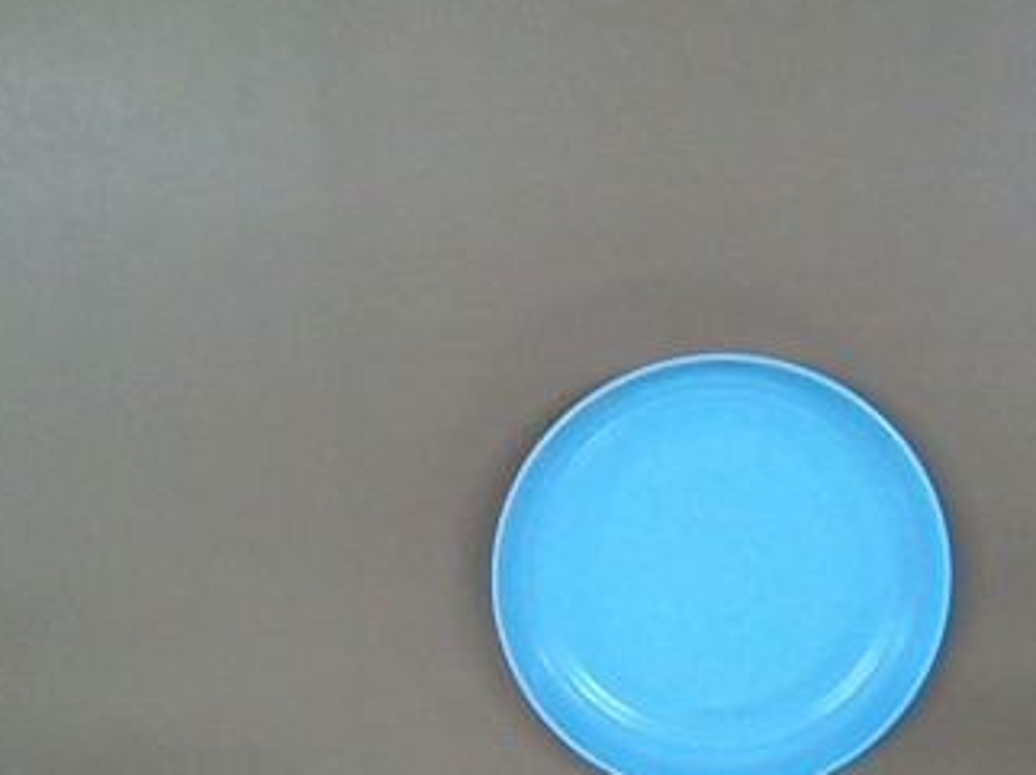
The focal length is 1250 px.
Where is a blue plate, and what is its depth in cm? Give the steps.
Pixel: (722, 580)
Endpoints: (493, 577), (950, 577)
Span in the image = 950 - 493 = 457 px
Actual span ≈ 19.9 cm
Depth = focal length × actual span / span in the image = 1250 × 19.9 / 457 = 54.4 cm
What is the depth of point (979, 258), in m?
0.538
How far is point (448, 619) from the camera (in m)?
0.568
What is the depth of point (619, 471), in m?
0.549
